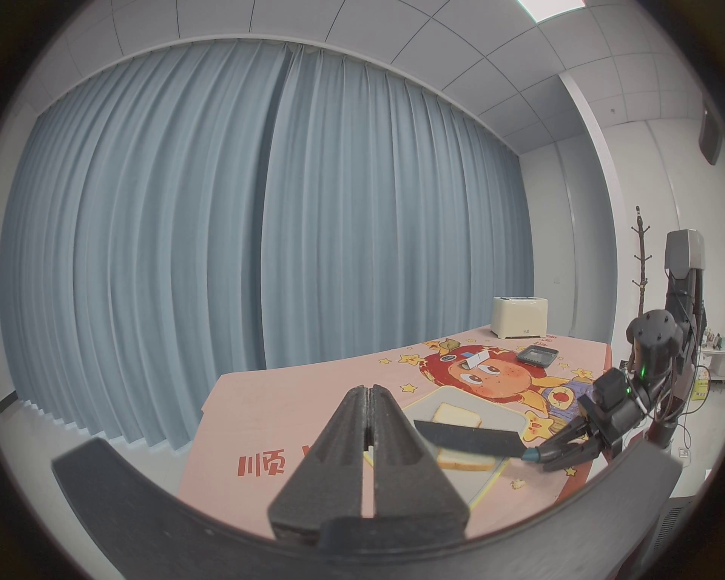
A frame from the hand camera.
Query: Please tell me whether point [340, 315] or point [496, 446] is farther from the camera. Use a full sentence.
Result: In terms of distance to the camera, between point [340, 315] and point [496, 446] the larger belongs to point [340, 315].
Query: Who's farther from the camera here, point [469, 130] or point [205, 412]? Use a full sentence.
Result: In this photo, of point [469, 130] and point [205, 412], the more distant one is point [469, 130].
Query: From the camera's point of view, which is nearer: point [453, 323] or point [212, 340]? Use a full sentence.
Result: Of point [453, 323] and point [212, 340], nearest the camera position is point [212, 340].
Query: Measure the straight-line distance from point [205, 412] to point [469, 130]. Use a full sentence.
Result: distance from point [205, 412] to point [469, 130] is roughly 2760 mm
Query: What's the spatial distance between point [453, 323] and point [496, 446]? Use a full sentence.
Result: A straight line from point [453, 323] to point [496, 446] would be 1418 mm long.
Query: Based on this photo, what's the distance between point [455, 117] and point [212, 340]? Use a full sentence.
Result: A string stretched from point [455, 117] to point [212, 340] would measure 2721 mm.
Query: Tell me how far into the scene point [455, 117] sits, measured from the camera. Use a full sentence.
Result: The distance between the camera and point [455, 117] comes out to 1495 mm.
